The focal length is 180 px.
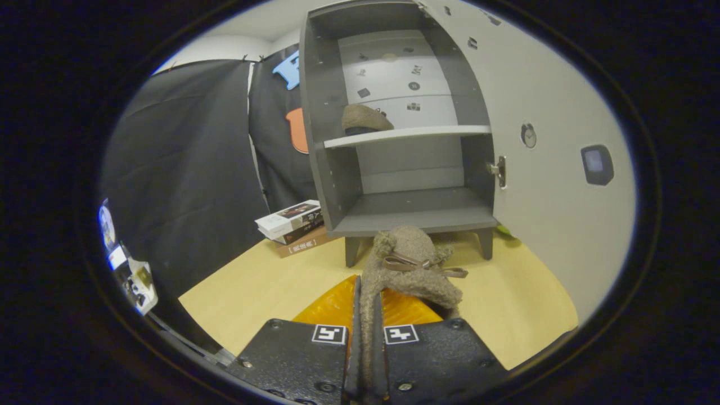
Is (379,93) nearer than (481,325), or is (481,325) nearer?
(481,325)

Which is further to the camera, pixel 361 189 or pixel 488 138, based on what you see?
pixel 361 189

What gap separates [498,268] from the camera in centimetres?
27.7

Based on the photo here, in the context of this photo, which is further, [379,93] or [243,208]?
[243,208]

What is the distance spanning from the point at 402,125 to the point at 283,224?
1.621 ft

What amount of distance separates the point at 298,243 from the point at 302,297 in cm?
20.8

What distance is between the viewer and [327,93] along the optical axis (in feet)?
1.20

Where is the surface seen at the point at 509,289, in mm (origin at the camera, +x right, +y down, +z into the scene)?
(249, 159, 215)

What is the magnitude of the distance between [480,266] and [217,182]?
3.725 feet

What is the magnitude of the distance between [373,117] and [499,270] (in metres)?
0.43

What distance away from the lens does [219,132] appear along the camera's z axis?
68.6 cm

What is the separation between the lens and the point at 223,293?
1.036ft

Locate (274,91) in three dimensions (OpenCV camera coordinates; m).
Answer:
(-0.513, -0.763, 0.737)

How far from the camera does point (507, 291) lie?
0.700ft

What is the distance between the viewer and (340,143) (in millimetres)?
326

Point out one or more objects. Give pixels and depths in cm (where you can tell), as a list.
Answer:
- cabinet door (550, 169)
- pale wooden tabletop (252, 286): 35.0 cm
- grey shoe cabinet (338, 185): 38.7 cm
- teddy bear (413, 264)

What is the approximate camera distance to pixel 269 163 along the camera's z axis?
34.91 inches

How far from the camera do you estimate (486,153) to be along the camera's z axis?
303 millimetres
